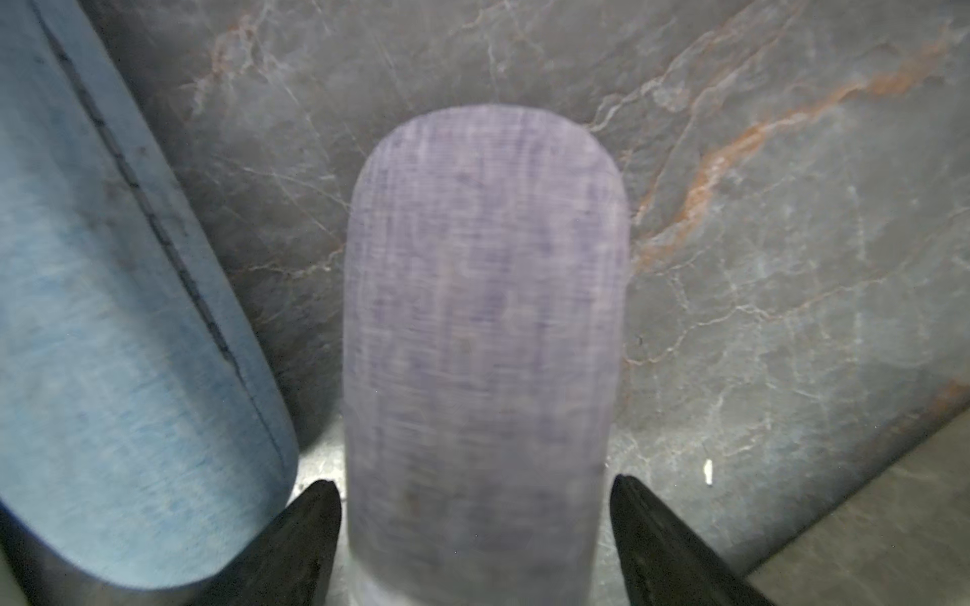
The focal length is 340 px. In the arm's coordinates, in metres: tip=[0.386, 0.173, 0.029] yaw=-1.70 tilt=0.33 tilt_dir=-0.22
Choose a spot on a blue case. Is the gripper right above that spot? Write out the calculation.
Blue case: pixel (132, 367)
Spot straight below the gripper: (478, 496)
Offset right in the image ~ -0.072 m
Offset up in the image ~ 0.040 m
Image right, in the arm's axes = (cos(yaw), sin(yaw)) = (cos(-1.70), sin(-1.70)) = (-0.129, -0.992)
Image up, in the arm's axes = (-sin(yaw), cos(yaw)) = (0.992, -0.129)
Move = offset right * image right + offset up * image up = -0.072 * (-0.129, -0.992) + 0.040 * (0.992, -0.129) = (0.049, 0.066) m
New position = tip + move = (0.386, 0.173) + (0.049, 0.066) = (0.435, 0.239) m
Length of the move = sqrt(0.049**2 + 0.066**2) = 0.082 m
Lined up (within 0.02 m)? 0.082 >= 0.02, so no
